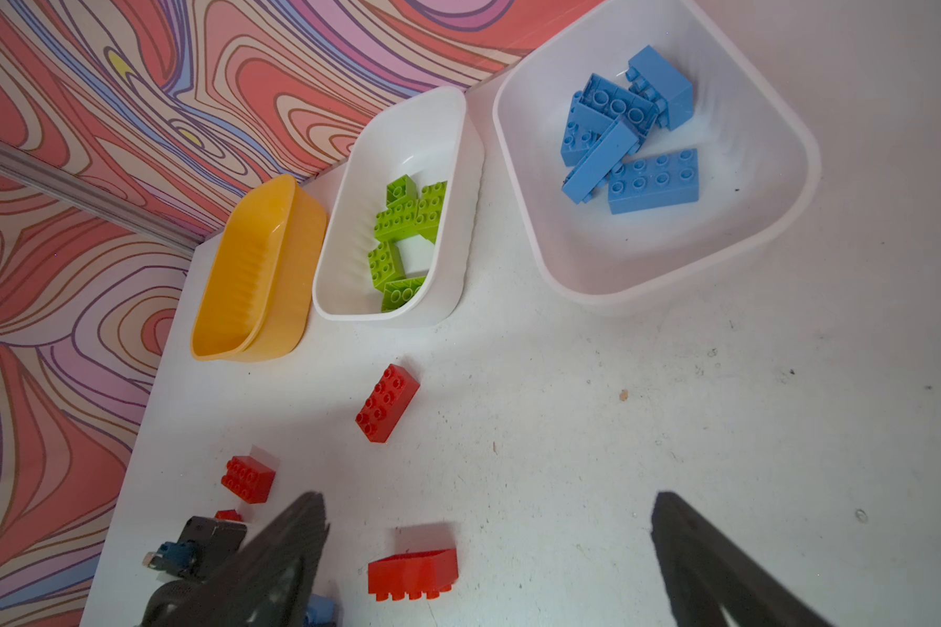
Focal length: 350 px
Which direction, right or left, would you tug the yellow tub @ (278, 256) to get it nearer the middle of the image? -> right
Which way would a fan aimed from the red lego @ (397, 387) at the blue brick @ (656, 182) push the air, left or right as seen by the camera? -> right
Tap the blue brick @ (656, 182) on its side farthest from the lime green lego @ (400, 287). Does it scoot right or left as the camera sees it? -> left
If the photo is rotated 90 degrees clockwise, which ends up farther left: the lime green lego @ (400, 287) or the red lego @ (397, 387)? -> the red lego
